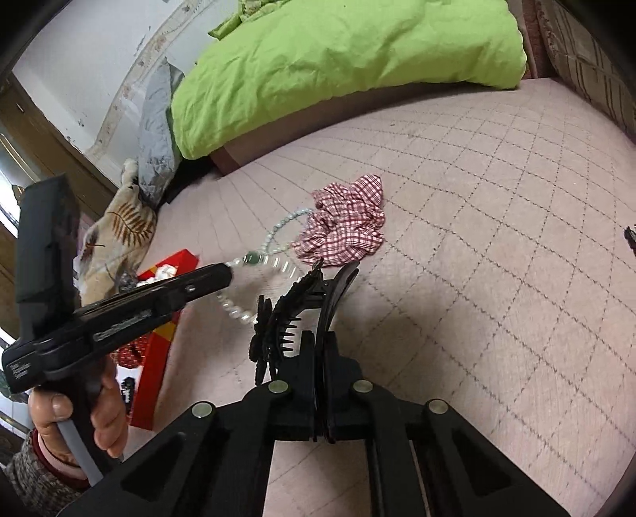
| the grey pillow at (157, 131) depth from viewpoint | 17.9 inches |
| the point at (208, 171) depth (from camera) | 25.5 inches |
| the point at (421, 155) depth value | 8.6 inches |
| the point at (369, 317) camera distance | 6.4 inches |
